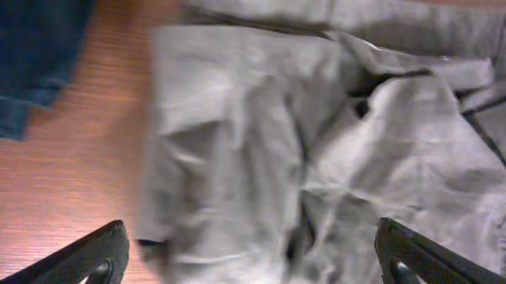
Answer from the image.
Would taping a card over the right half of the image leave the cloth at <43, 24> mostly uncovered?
yes
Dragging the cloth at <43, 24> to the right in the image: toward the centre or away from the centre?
toward the centre
